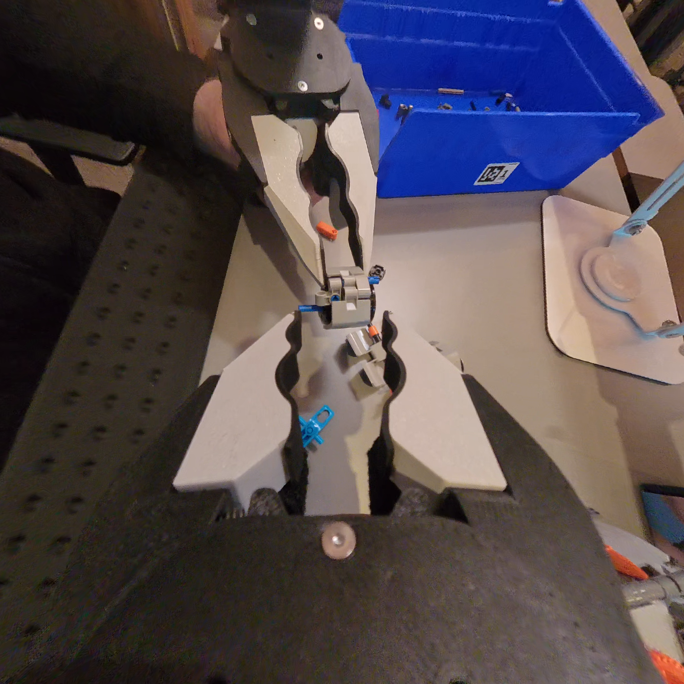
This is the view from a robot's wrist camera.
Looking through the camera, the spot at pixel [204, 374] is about 23.9 centimetres away.
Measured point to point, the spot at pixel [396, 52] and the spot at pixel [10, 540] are 58.1 centimetres apart.
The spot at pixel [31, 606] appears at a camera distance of 16.3 centimetres.
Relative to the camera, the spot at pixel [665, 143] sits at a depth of 46.0 centimetres.
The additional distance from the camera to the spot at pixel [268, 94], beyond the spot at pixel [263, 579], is 12.1 centimetres.
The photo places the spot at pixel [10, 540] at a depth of 17.1 centimetres.
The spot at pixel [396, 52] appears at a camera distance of 35.9 centimetres.
